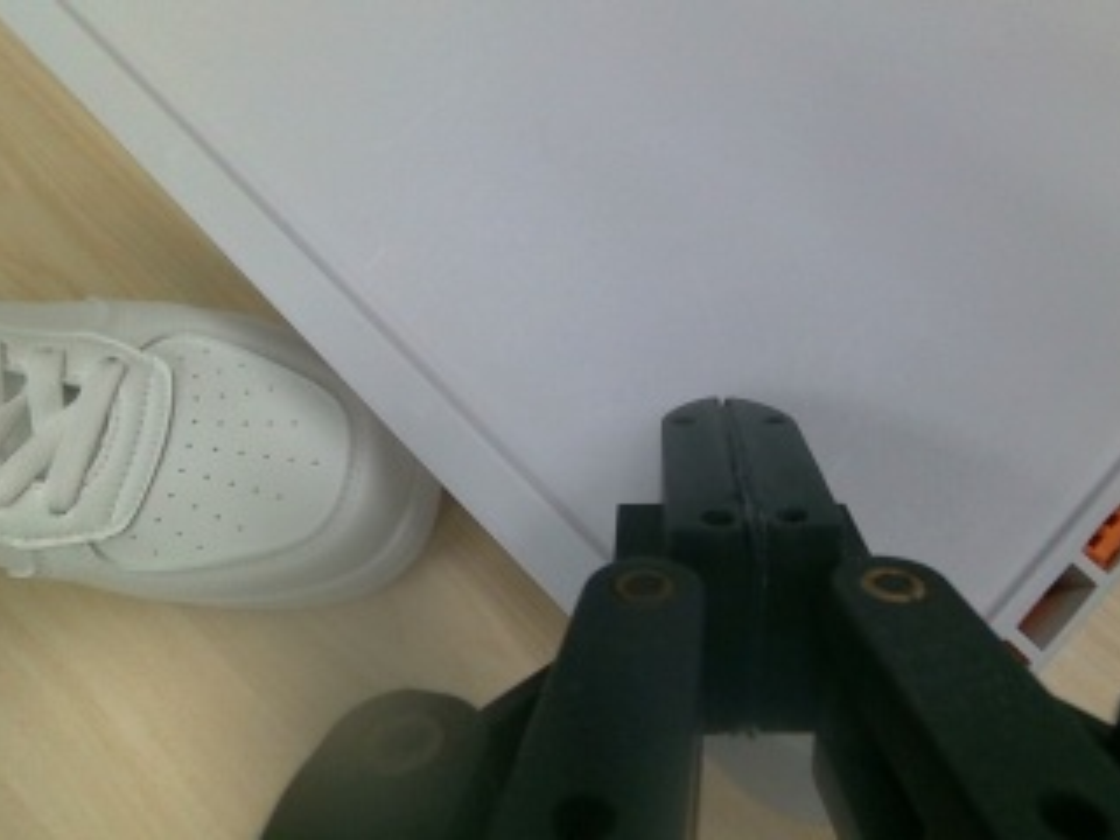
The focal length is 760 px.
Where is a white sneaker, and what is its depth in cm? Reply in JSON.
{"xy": [155, 463], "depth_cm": 22.1}
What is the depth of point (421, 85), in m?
0.130
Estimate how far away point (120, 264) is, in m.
0.308
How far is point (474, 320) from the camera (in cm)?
12.1
